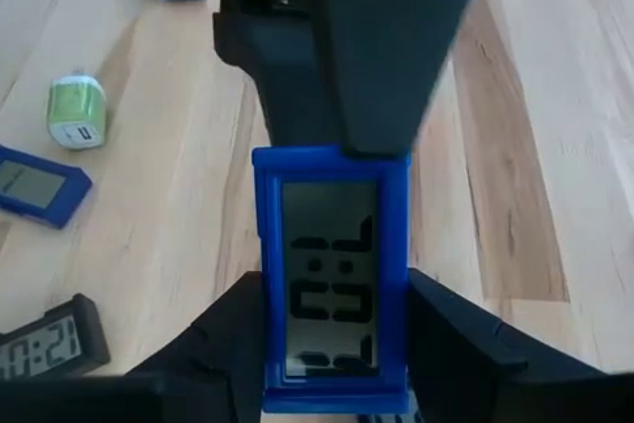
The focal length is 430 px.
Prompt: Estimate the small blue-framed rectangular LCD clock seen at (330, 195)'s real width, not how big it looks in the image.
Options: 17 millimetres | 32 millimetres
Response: 32 millimetres

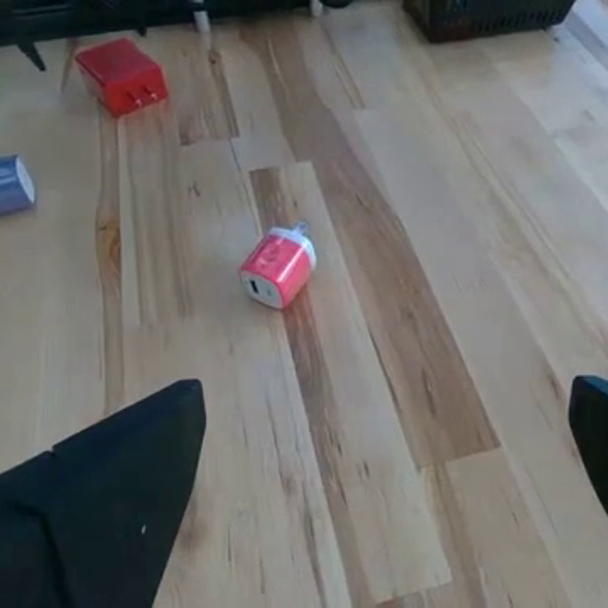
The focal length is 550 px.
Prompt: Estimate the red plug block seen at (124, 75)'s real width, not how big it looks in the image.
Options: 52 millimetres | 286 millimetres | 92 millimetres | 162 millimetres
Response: 52 millimetres

